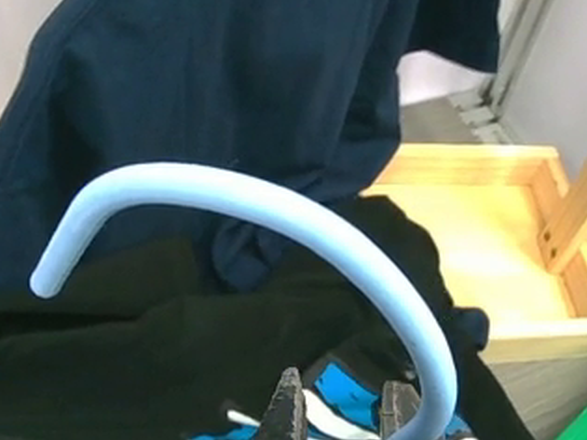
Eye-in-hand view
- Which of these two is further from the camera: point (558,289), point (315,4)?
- Point (558,289)
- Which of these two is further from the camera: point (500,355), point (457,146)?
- Point (457,146)
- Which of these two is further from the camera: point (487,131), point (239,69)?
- Point (487,131)
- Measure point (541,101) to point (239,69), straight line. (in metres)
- Approximately 0.548 m
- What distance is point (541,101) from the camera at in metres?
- Approximately 0.896 m
